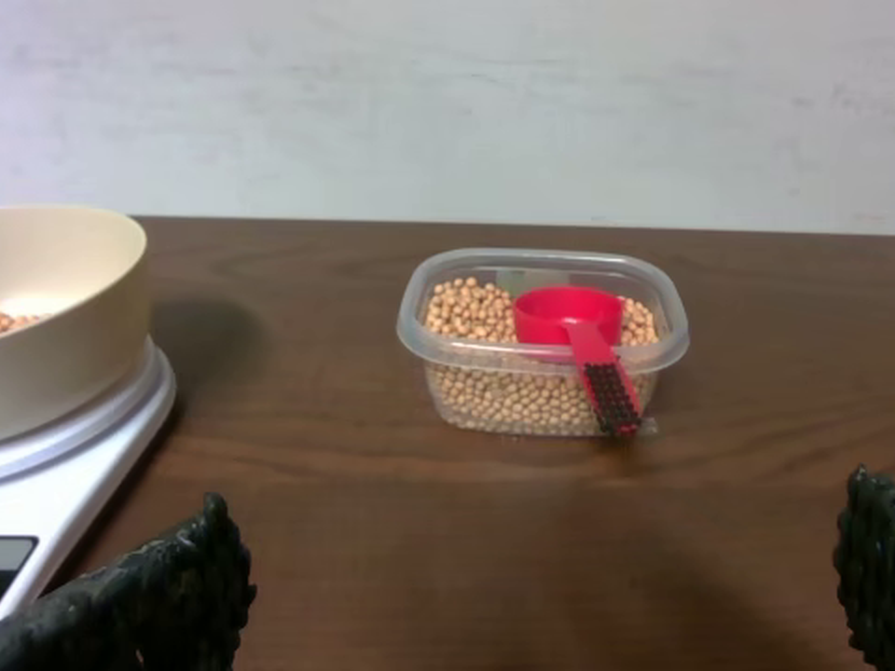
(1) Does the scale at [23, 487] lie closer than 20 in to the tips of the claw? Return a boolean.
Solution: true
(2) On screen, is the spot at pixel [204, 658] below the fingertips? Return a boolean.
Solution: true
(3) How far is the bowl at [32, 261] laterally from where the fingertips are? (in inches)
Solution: 11.6 in to the left
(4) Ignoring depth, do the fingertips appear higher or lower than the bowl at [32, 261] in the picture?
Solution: lower
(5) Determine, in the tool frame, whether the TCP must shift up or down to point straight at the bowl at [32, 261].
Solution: down
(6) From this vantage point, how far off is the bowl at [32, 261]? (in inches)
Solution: 14.0 in
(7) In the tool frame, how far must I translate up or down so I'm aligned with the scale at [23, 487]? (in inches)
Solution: 4.3 in down
